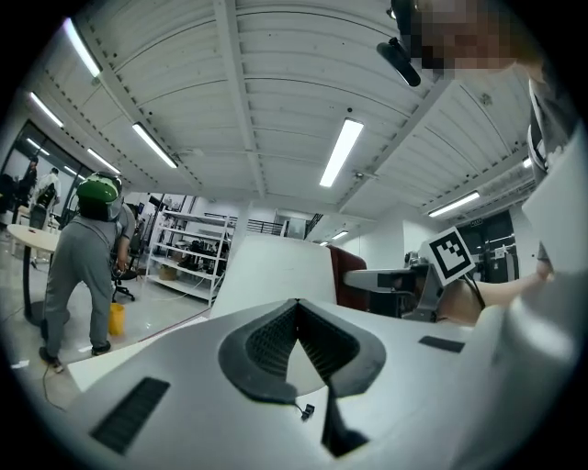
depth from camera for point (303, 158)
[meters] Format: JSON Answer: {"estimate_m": 2.095}
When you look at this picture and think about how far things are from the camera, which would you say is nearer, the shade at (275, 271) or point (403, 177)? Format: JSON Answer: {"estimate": "shade at (275, 271)"}
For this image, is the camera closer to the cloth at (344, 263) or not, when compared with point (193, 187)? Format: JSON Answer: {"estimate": true}
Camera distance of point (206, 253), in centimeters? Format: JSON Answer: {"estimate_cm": 277.1}
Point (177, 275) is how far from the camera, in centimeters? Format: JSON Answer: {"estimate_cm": 310.4}
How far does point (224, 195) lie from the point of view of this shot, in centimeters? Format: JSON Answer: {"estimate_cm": 333.8}
